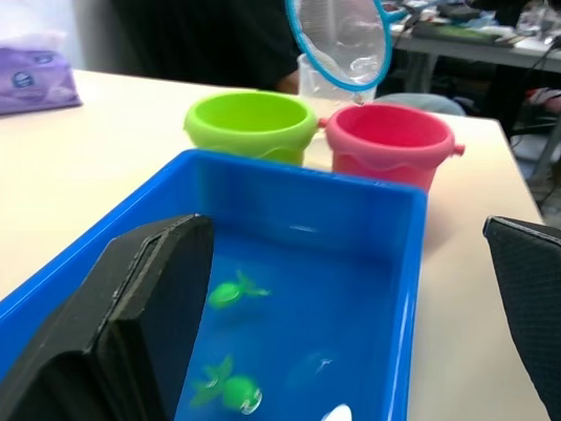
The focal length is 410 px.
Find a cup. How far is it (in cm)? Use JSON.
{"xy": [401, 149], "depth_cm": 34.3}
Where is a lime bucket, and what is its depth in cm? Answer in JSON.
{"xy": [279, 131], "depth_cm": 34.8}
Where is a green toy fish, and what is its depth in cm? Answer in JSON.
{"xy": [242, 396], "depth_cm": 21.4}
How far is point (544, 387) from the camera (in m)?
0.077
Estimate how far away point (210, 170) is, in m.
0.333
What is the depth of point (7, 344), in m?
0.195
